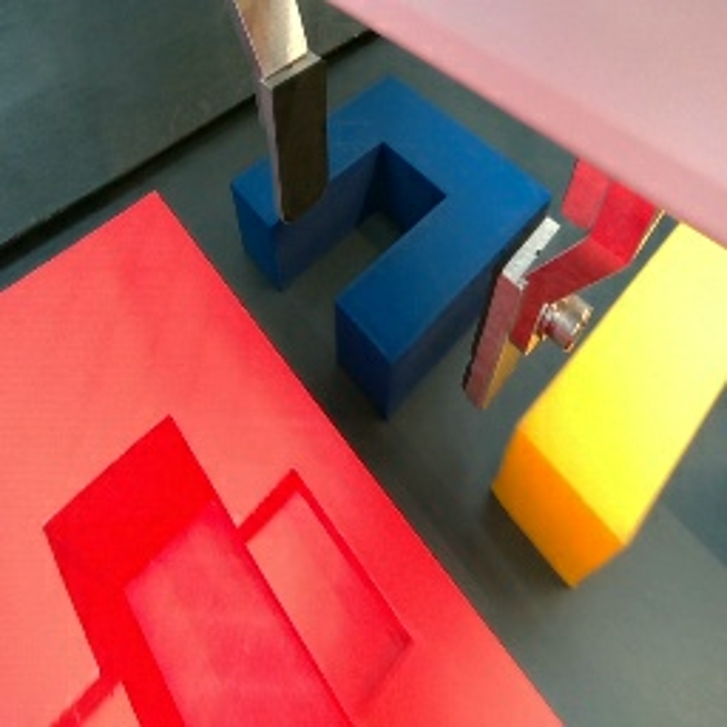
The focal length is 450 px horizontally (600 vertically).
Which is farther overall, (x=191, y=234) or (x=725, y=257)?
(x=191, y=234)

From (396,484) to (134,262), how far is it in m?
0.106

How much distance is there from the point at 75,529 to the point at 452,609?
9.5cm

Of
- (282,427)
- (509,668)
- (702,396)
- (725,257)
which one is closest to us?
(509,668)

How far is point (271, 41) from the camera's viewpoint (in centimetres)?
14.9

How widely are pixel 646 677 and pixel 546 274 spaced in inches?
4.15

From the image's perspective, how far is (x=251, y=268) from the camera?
0.698 feet

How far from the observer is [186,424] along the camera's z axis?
0.115 metres

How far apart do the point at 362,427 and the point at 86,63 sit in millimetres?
193

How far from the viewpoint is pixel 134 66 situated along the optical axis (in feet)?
0.751

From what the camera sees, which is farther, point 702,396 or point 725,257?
point 725,257

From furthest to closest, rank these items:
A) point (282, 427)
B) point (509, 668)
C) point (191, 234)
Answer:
point (191, 234) → point (282, 427) → point (509, 668)

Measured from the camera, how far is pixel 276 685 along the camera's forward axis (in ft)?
0.428

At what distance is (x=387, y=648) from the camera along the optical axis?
0.101 meters

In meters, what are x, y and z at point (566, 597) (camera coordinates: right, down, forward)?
(0.071, 0.059, 0.149)

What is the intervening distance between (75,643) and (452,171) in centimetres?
18.2

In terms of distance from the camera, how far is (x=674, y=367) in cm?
14.4

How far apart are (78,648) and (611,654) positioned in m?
0.151

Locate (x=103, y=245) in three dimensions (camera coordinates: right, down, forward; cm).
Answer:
(-8.1, -2.9, 14.3)

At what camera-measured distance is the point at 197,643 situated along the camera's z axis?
0.446 feet

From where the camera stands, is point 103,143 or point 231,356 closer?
point 231,356

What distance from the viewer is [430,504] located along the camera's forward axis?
163mm

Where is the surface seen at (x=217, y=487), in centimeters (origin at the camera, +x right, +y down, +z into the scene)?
(-3.4, 2.2, 10.8)
